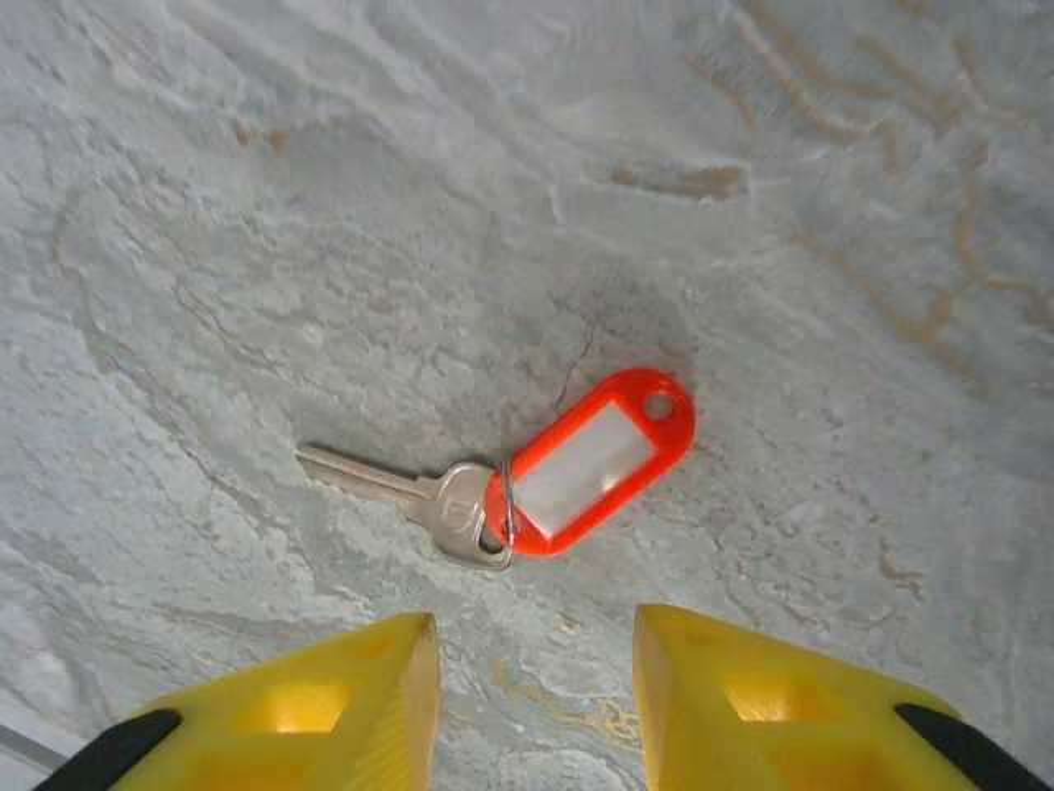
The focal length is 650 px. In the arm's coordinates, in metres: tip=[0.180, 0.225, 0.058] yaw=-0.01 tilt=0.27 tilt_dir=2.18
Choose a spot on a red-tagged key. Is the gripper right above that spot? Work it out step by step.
Red-tagged key: at (628, 432)
Going straight down, the gripper lands at: (567, 518)
Offset right in the picture ≈ 0.012 m
Offset up in the picture ≈ 0.019 m
Picture right, in the arm's axes = (cos(yaw), sin(yaw)) = (cos(-0.01), sin(-0.01)) = (1.000, -0.010)
Picture up, in the arm's axes = (-sin(yaw), cos(yaw)) = (0.010, 1.000)
Move = offset right × picture right + offset up × picture up = 0.012 × (1.000, -0.010) + 0.019 × (0.010, 1.000) = (0.012, 0.019) m
New position = tip + move = (0.180, 0.225) + (0.012, 0.019) = (0.192, 0.244) m
Length of the move = √(0.012² + 0.019²) = 0.022 m
Lined up (within 0.02 m)? 0.022 ≥ 0.02, so no
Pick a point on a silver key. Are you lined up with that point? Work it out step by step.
Silver key: at (445, 503)
Going straight down, the gripper lands at: (567, 518)
Offset right in the picture ≈ -0.027 m
Offset up in the picture ≈ 0.002 m
Picture right, in the arm's axes = (cos(yaw), sin(yaw)) = (cos(-0.01), sin(-0.01)) = (1.000, -0.010)
Picture up, in the arm's axes = (-sin(yaw), cos(yaw)) = (0.010, 1.000)
Move = offset right × picture right + offset up × picture up = -0.027 × (1.000, -0.010) + 0.002 × (0.010, 1.000) = (-0.027, 0.002) m
New position = tip + move = (0.180, 0.225) + (-0.027, 0.002) = (0.153, 0.227) m
Length of the move = √((-0.027)² + 0.002²) = 0.027 m
Lined up (within 0.02 m)? 0.027 ≥ 0.02, so no
